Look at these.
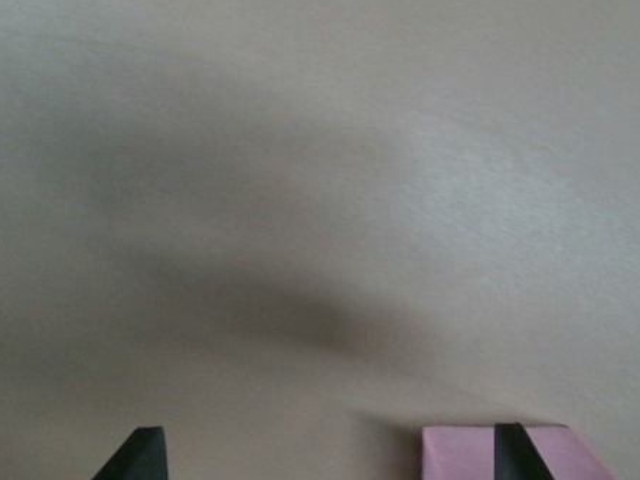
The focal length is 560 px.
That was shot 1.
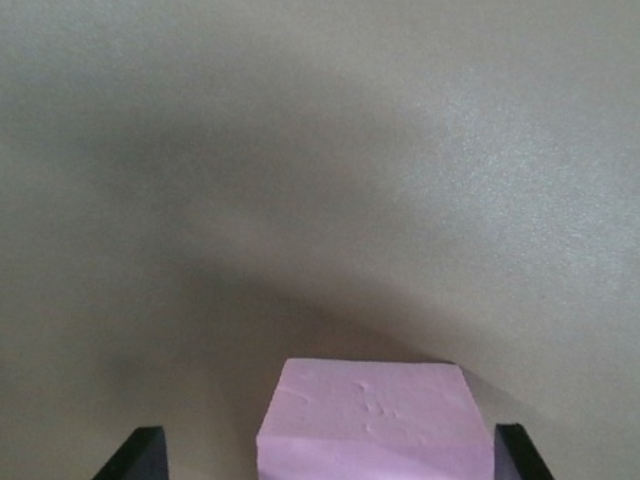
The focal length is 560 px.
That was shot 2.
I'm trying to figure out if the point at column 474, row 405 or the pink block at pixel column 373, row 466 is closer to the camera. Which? The pink block at pixel column 373, row 466
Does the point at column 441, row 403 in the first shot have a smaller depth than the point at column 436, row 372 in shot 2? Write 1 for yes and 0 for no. 0
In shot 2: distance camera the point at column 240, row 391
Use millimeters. 207mm
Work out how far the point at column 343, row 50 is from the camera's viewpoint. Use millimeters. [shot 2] 186mm
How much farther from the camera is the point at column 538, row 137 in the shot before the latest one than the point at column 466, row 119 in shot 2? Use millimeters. 28mm
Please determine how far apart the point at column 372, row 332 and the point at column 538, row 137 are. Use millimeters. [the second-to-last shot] 102mm
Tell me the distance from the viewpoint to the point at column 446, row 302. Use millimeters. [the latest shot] 194mm
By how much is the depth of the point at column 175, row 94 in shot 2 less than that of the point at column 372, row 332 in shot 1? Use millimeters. 32mm
